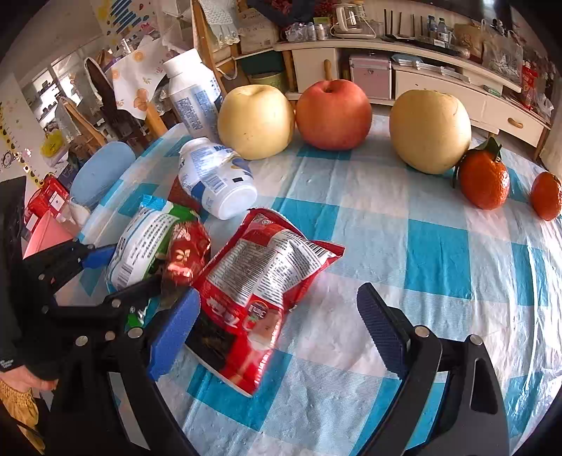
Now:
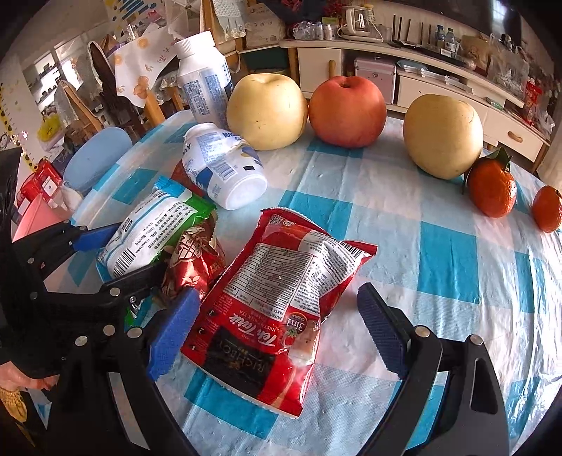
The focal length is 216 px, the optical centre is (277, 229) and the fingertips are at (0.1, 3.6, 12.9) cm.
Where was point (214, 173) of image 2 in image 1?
[207, 187]
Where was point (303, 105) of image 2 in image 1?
[288, 113]
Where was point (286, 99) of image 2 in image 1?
[271, 109]
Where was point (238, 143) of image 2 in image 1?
[229, 155]
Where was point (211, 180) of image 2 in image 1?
[204, 193]
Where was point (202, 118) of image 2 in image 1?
[196, 132]
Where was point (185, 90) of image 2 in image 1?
[177, 107]
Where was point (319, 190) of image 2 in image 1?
[308, 195]
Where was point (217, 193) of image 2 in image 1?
[210, 205]
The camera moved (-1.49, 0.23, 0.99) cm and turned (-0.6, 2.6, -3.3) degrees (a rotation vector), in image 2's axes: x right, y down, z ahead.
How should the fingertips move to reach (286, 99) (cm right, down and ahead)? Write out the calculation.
Match in image 1: (271, 109)
Lens distortion: too large to triangulate
Depth ≈ 16.1 cm
Right of the camera ≈ 0.8 cm
Down from the camera ≈ -11.1 cm
From the fingertips = (right, down, depth) - fingertips = (0.8, -11.1, 16.1) - (0.1, 3.6, 12.9) = (0.7, -14.7, 3.2) cm
Between the fingers? no
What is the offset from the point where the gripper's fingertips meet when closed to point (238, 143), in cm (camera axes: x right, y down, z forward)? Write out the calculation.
Match in image 1: (229, 155)
Lens distortion: small
Corrected for the turn = (229, 155) rotated by (0.6, -2.6, 3.3) degrees = (223, 149)
Shift in x = 223 - 238 = -15 px
Pixels from centre = 223 - 277 = -54 px
Depth = (focal length * move right - pixels from centre * move ahead) / shift = (216 * (-1.49) - (-54) * 0.99) / (-15) = (-321.84 - (-53.46)) / (-15) = -268.38 / (-15) = 17.9 cm
Right of the camera ≈ -3.5 cm
Down from the camera ≈ -7.6 cm
From the fingertips = (right, down, depth) - fingertips = (-3.5, -7.6, 17.9) - (0.1, 3.6, 12.9) = (-3.6, -11.2, 5.0) cm
Between the fingers? no
